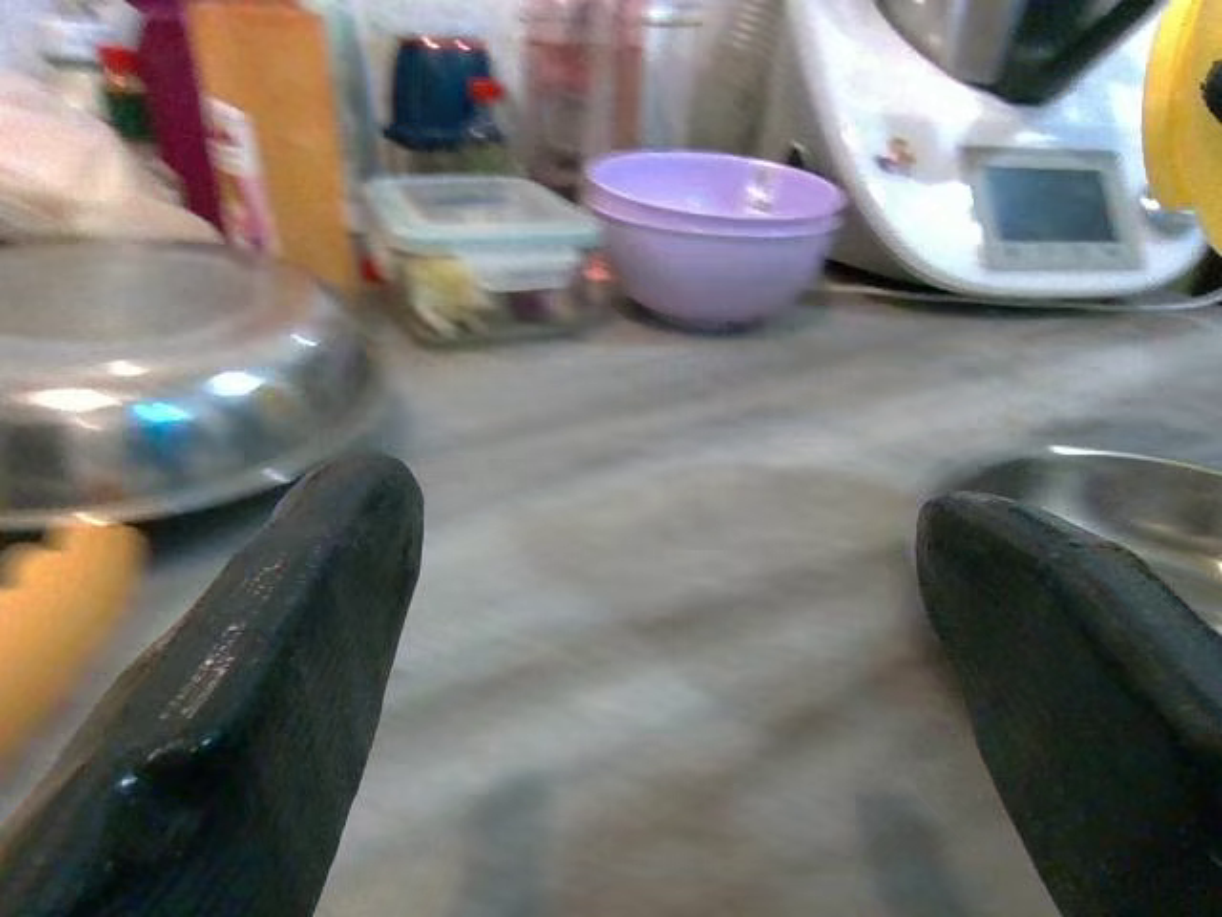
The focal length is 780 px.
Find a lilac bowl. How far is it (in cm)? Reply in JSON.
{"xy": [711, 228], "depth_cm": 38.0}
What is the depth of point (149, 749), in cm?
5.4
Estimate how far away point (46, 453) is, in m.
0.21
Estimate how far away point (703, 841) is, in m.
0.16
